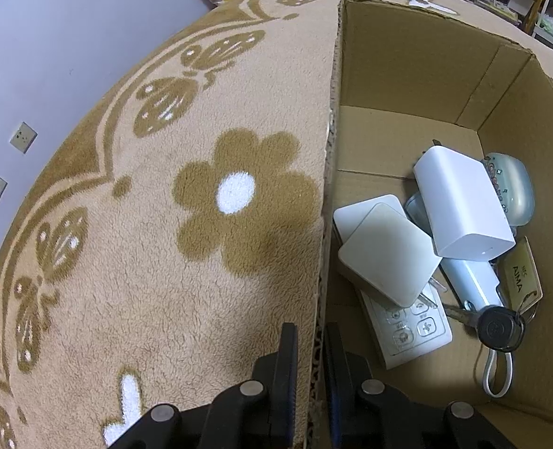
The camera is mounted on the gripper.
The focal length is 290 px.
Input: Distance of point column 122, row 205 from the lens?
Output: 23 cm
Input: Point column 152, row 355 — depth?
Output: 18 cm
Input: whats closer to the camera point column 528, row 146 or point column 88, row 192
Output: point column 528, row 146
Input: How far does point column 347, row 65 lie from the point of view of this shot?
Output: 19 cm
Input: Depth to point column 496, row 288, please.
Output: 14 cm
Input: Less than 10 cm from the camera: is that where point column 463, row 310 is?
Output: no
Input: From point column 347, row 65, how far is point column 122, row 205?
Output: 22 cm
